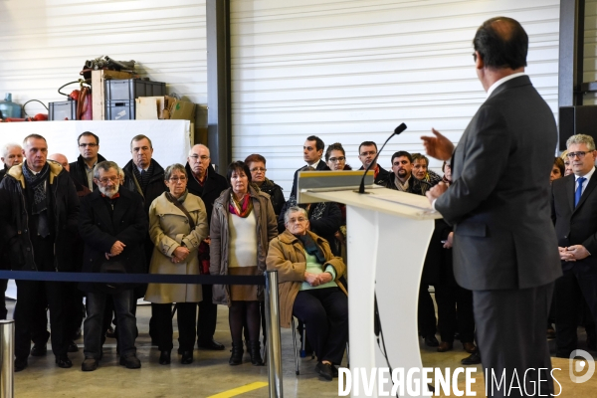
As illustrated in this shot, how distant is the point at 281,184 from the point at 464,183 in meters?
6.31

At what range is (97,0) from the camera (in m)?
9.38

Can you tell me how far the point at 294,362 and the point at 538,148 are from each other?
3.16m

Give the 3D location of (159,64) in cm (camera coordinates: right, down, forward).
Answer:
(-170, -166, 907)

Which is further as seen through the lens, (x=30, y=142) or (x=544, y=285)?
(x=30, y=142)

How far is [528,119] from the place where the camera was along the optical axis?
243 cm

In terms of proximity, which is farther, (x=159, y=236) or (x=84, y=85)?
(x=84, y=85)

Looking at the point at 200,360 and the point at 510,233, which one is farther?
the point at 200,360

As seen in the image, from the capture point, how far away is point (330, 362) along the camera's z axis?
15.6 feet

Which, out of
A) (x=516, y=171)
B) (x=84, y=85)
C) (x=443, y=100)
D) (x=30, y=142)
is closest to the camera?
(x=516, y=171)

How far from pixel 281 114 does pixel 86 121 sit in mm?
2179

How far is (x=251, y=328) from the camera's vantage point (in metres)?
5.12

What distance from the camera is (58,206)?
16.6ft

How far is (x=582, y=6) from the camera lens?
7.09m

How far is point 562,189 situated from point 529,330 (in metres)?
2.91

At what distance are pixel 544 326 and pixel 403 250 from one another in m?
0.54

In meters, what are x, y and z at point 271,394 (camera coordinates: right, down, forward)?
(-0.13, 0.96, 3.61)

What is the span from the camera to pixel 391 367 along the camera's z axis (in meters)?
2.65

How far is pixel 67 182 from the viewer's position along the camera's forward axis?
5.16 m

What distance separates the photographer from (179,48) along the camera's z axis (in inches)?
353

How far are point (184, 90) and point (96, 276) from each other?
5.54 m

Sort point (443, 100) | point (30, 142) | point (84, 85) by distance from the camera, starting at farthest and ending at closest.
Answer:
point (84, 85) > point (443, 100) > point (30, 142)

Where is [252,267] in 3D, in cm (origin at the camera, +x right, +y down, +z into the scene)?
(-32, 47, 509)
